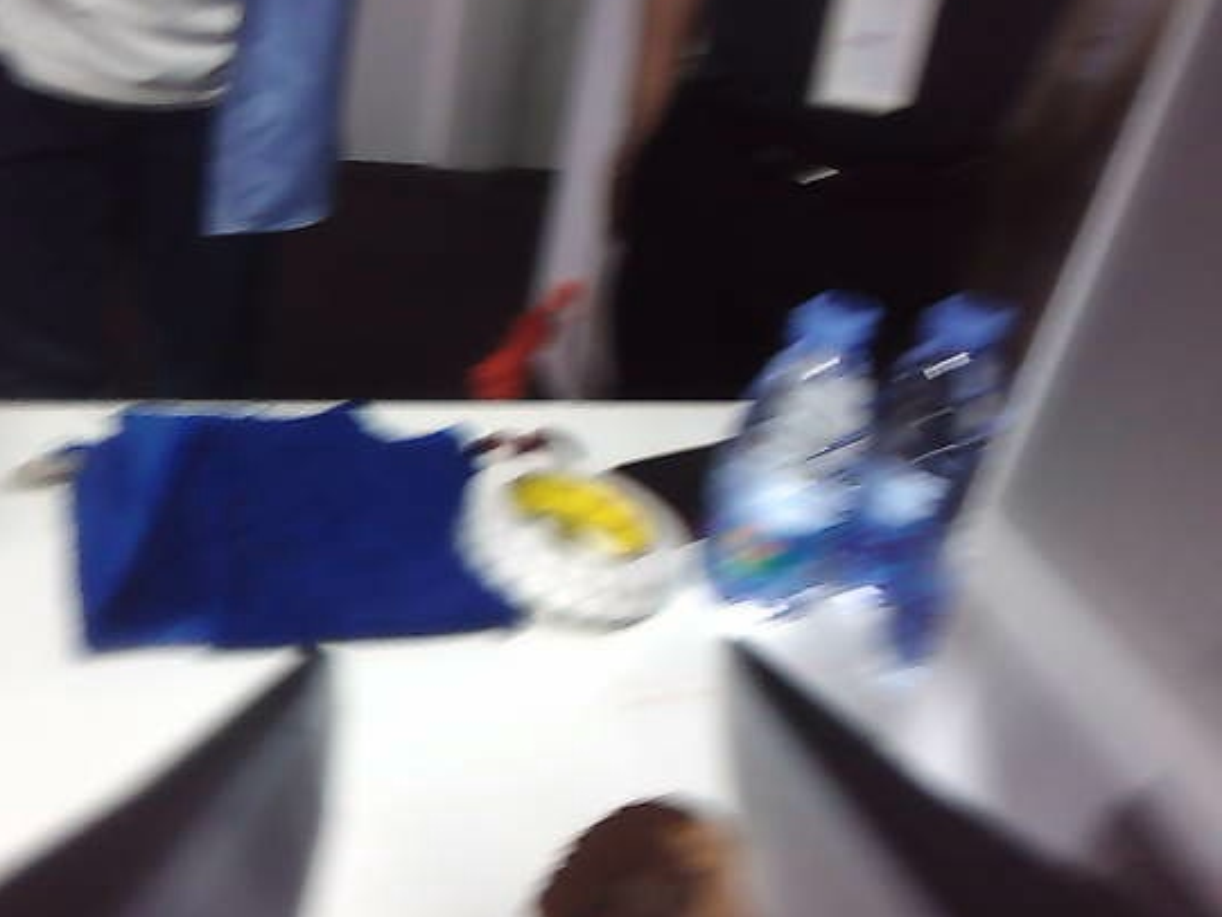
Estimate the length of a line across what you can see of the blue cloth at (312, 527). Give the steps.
Actual size: about 18.5 cm
Endpoints: (78, 531), (455, 525)
Size in the image = sqrt((455 - 78)^2 + (531 - 525)^2) = 377 px
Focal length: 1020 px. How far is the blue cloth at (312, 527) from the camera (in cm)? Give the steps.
Depth = focal length * actual size / size in the image = 1020 * 18.5 / 377 = 50.1 cm
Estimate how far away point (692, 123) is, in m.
0.987
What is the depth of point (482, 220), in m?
3.064
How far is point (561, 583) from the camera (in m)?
0.491
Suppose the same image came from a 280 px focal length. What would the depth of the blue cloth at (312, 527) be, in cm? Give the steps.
Depth = focal length * actual size / size in the image = 280 * 18.5 / 377 = 13.7 cm
